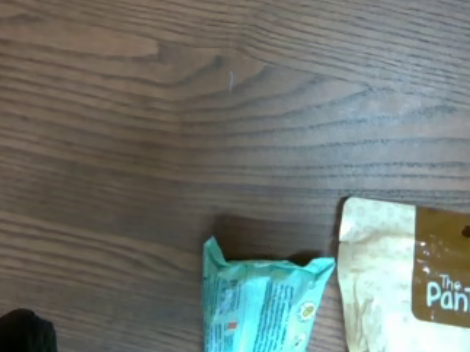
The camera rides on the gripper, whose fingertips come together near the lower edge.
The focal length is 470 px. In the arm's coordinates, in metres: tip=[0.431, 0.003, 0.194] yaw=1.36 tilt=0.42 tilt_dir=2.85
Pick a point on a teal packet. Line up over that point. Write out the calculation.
Teal packet: at (261, 294)
Going straight down, the gripper lands at: (261, 213)
Gap right in the picture ≈ 0.000 m
Gap up in the picture ≈ -0.042 m
Picture right, in the arm's axes = (cos(yaw), sin(yaw)) = (cos(1.36), sin(1.36)) = (0.209, 0.978)
Picture up, in the arm's axes = (-sin(yaw), cos(yaw)) = (-0.978, 0.209)
Move = gap right × picture right + gap up × picture up = 0.000 × (0.209, 0.978) + (-0.042) × (-0.978, 0.209) = (0.041, -0.009) m
New position = tip + move = (0.431, 0.003) + (0.041, -0.009) = (0.472, -0.006) m
Distance to move = √(0.041² + (-0.009)²) = 0.042 m
Lined up before moving (within 0.02 m)? 0.042 ≥ 0.02, so no
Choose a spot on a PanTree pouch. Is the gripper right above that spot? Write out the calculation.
PanTree pouch: at (444, 272)
Going straight down, the gripper lands at: (261, 213)
Gap right in the picture ≈ 0.107 m
Gap up in the picture ≈ -0.031 m
Picture right, in the arm's axes = (cos(yaw), sin(yaw)) = (cos(1.36), sin(1.36)) = (0.209, 0.978)
Picture up, in the arm's axes = (-sin(yaw), cos(yaw)) = (-0.978, 0.209)
Move = gap right × picture right + gap up × picture up = 0.107 × (0.209, 0.978) + (-0.031) × (-0.978, 0.209) = (0.053, 0.098) m
New position = tip + move = (0.431, 0.003) + (0.053, 0.098) = (0.484, 0.101) m
Distance to move = √(0.053² + 0.098²) = 0.111 m
Lined up (within 0.02 m)? 0.111 ≥ 0.02, so no
